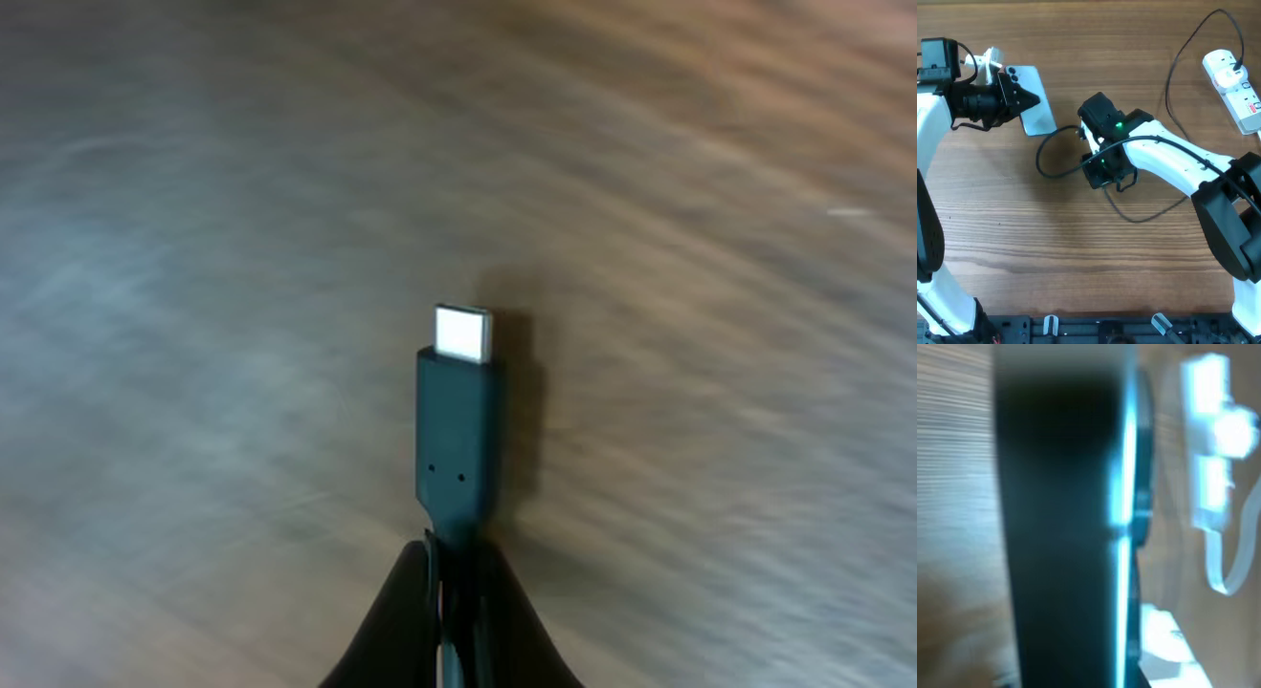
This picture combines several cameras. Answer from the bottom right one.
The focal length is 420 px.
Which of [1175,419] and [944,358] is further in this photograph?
[1175,419]

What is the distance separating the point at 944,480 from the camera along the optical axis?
21.2 centimetres

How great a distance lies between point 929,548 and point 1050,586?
0.173 metres

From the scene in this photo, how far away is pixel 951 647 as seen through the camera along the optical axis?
0.740 feet

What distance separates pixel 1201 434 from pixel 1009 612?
31.6 cm

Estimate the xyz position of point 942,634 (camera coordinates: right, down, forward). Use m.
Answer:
(-0.078, 0.063, 0.220)

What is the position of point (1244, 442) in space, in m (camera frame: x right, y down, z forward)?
(0.168, -0.079, 0.450)

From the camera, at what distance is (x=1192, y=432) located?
0.469 meters

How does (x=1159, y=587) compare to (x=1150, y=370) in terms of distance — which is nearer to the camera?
(x=1150, y=370)

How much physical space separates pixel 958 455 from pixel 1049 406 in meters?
0.185

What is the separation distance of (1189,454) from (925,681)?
35.8 centimetres

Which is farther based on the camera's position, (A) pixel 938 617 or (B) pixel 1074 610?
(A) pixel 938 617

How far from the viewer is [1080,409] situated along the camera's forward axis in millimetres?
45

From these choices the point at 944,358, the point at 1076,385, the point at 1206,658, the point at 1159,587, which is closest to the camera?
the point at 1076,385

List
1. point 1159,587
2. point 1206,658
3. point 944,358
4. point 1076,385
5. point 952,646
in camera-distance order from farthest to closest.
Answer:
point 1206,658, point 1159,587, point 952,646, point 944,358, point 1076,385

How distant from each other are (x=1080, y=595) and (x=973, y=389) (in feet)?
0.638

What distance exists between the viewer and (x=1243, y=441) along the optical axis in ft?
1.471

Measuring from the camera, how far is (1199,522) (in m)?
0.522

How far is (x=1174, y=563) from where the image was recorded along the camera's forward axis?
470mm

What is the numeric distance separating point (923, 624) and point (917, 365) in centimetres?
12.6

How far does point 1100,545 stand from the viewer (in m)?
0.050

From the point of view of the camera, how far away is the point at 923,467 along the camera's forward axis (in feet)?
0.662

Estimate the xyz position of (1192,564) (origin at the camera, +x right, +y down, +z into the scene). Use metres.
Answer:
(0.128, 0.061, 0.517)
